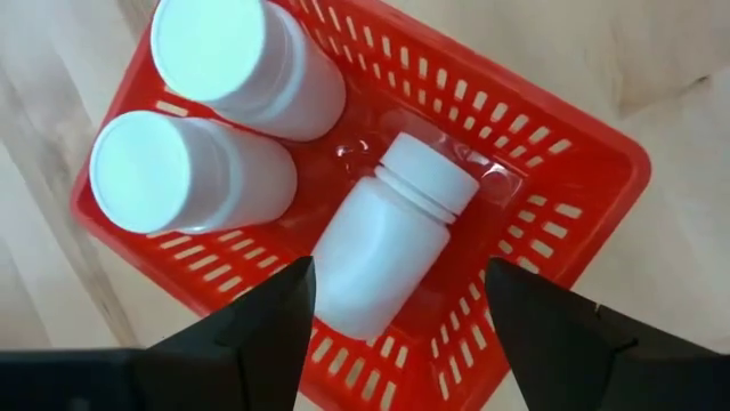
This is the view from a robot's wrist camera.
Compare the depth of the point at (581, 377) and the point at (542, 169); which is closer to the camera?
(A) the point at (581, 377)
(B) the point at (542, 169)
A
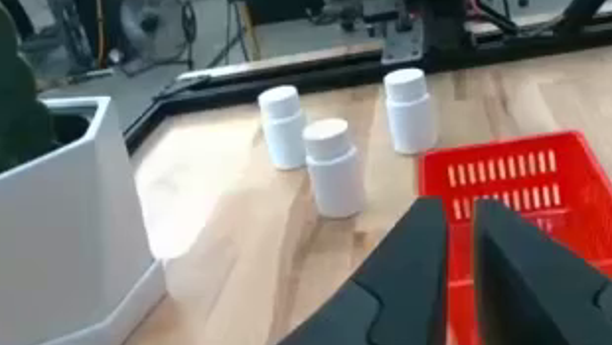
Compare the depth of the point at (340, 138) and the point at (95, 247); which is closer to the camera?
(A) the point at (95, 247)
(B) the point at (340, 138)
A
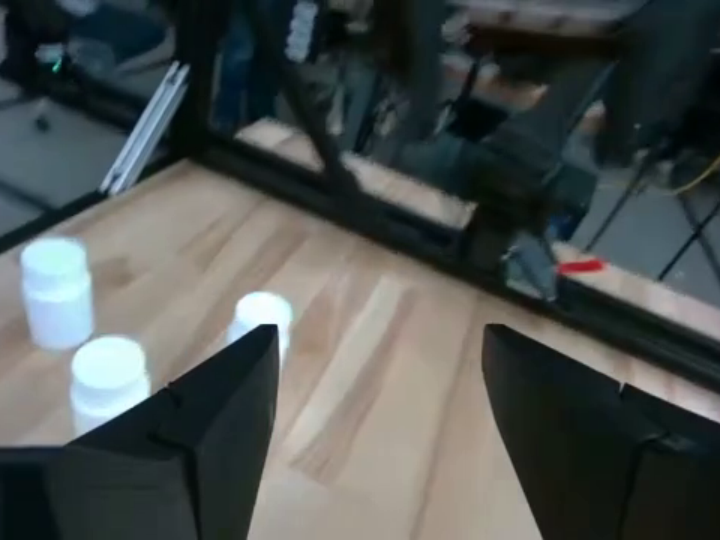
Compare the depth of the point at (99, 251) and the point at (387, 197); which is closer to the camera?
(A) the point at (387, 197)
(B) the point at (99, 251)
B
